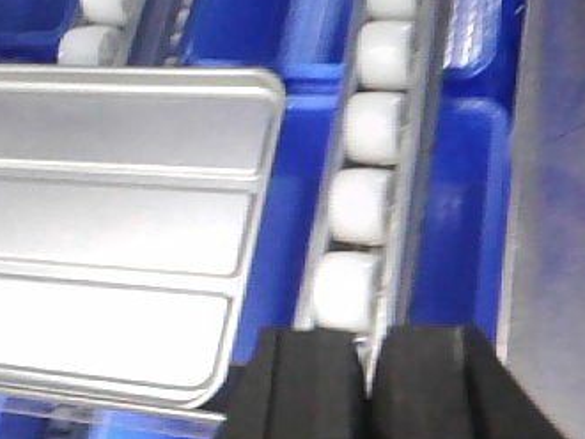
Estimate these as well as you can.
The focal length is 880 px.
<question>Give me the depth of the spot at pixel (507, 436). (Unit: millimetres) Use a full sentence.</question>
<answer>The spot at pixel (507, 436) appears at a camera distance of 90 millimetres.</answer>
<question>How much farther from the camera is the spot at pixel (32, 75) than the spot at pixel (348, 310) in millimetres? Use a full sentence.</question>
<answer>With the spot at pixel (348, 310) set to zero depth, the spot at pixel (32, 75) sits at 81 millimetres.</answer>
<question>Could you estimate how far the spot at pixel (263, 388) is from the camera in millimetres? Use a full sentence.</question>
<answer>The spot at pixel (263, 388) is at a depth of 102 millimetres.</answer>
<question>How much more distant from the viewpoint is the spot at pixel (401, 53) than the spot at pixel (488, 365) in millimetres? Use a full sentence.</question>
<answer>The depth of the spot at pixel (401, 53) exceeds that of the spot at pixel (488, 365) by 255 millimetres.</answer>
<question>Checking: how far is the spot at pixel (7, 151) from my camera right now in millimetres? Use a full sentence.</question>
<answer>From the lens, the spot at pixel (7, 151) is about 395 millimetres away.</answer>
